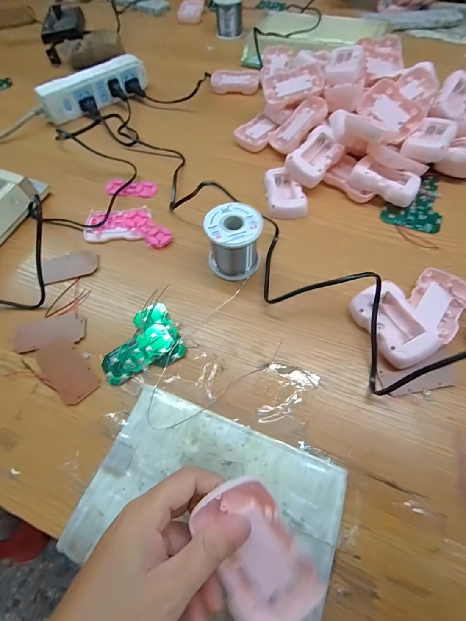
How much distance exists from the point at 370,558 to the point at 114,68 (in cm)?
75.6

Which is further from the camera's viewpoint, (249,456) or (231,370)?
(231,370)

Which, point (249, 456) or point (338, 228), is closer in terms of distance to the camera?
point (249, 456)

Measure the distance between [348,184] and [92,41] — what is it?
23.78 inches

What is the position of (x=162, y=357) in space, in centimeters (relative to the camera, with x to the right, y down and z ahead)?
(-7.3, 4.9, 31.3)

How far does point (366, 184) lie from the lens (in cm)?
39.9

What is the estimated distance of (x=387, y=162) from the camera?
0.402 meters

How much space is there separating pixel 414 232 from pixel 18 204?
1.713ft

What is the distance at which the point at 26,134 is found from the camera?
0.525 metres

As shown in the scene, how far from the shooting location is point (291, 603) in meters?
0.188

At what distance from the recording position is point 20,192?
40.2 centimetres

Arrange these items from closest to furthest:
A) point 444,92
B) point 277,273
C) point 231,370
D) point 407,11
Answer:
point 231,370 < point 277,273 < point 444,92 < point 407,11

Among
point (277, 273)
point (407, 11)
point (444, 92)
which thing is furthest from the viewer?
point (407, 11)

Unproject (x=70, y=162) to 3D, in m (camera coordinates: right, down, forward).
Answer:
(-0.274, -0.249, 0.509)

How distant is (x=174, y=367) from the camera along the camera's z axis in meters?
0.311

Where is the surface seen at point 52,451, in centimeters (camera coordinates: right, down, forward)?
(-16.8, 13.1, 28.0)

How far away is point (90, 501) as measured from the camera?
25.3 cm

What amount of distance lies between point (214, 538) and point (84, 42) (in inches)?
33.76

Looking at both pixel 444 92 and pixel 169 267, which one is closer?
pixel 169 267

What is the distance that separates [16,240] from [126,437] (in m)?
0.321

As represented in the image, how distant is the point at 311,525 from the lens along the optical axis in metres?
0.240

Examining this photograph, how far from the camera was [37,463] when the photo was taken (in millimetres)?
275

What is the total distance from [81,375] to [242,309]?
18.1cm
